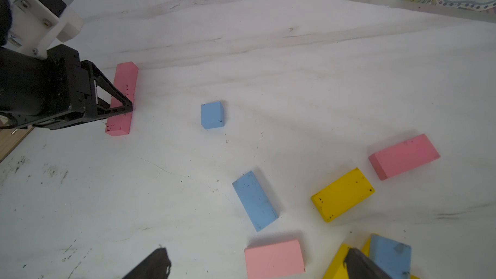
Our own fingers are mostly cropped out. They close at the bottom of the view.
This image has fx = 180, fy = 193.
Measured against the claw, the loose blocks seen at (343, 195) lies right.
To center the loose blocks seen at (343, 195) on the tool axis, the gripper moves 9.6 centimetres to the right and 3.7 centimetres down.
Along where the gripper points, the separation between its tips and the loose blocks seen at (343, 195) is 10.0 centimetres.
